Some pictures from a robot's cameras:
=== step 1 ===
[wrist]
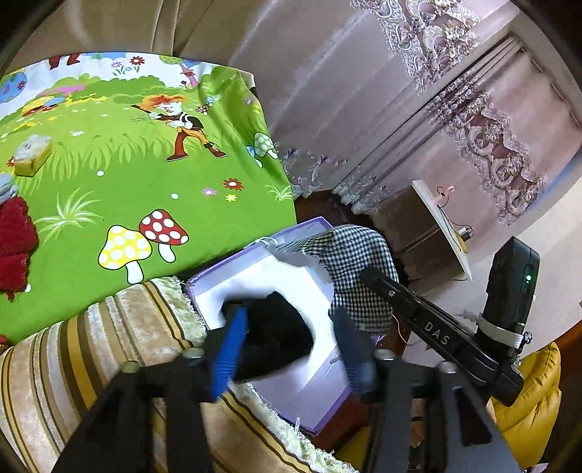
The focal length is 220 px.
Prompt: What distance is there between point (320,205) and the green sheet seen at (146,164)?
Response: 1.5 m

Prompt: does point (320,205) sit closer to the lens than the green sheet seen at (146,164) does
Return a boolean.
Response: false

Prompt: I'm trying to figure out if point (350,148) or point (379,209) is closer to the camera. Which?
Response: point (350,148)

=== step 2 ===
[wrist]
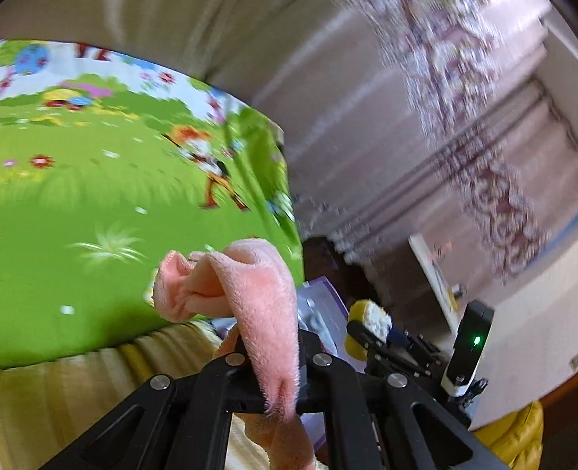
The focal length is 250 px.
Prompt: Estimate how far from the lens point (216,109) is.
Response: 0.6 m

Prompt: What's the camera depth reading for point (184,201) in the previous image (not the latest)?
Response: 0.3 m

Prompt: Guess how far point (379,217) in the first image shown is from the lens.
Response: 1.8 m

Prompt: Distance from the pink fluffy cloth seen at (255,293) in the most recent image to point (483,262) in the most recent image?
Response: 2.0 m

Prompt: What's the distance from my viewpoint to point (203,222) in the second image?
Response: 0.4 m

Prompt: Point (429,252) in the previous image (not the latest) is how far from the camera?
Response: 1.6 m

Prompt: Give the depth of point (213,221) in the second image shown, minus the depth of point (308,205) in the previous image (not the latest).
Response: -1.2 m

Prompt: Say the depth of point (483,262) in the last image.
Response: 1.4 m

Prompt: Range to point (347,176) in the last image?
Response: 1.1 m

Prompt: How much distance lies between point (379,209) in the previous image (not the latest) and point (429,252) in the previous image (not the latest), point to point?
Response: 0.6 m

